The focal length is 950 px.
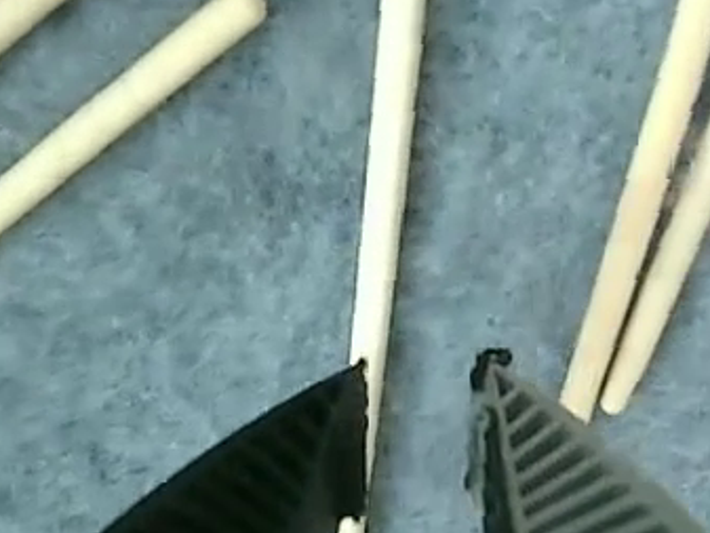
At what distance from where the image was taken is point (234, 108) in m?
0.129

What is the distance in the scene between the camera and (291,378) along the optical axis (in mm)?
155

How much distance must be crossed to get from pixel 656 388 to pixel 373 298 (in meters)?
0.055

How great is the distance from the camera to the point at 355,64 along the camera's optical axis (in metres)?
0.127

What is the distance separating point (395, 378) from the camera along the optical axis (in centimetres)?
15.6

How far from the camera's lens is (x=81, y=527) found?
0.170m

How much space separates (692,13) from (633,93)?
0.013m

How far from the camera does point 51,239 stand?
13.9 cm

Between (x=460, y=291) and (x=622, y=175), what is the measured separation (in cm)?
3.0

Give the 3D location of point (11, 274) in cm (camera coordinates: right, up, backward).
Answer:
(-5.0, -0.1, -14.1)

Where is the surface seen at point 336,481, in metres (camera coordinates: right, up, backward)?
(-0.002, -0.026, -0.117)

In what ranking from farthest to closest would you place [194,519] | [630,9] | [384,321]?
[384,321] → [630,9] → [194,519]

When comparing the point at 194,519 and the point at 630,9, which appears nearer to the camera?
the point at 194,519

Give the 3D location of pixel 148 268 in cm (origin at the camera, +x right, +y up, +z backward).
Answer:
(-3.0, 0.0, -14.2)

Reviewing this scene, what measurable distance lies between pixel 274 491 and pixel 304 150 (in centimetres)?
5.0

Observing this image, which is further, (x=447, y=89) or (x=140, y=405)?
(x=140, y=405)

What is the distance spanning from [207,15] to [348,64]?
0.019 metres

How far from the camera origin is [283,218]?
13.9cm

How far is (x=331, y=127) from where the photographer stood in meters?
0.131

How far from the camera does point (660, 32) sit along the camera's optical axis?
127mm

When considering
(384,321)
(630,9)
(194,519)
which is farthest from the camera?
(384,321)

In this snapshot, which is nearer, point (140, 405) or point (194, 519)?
point (194, 519)

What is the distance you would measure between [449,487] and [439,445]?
1.0cm
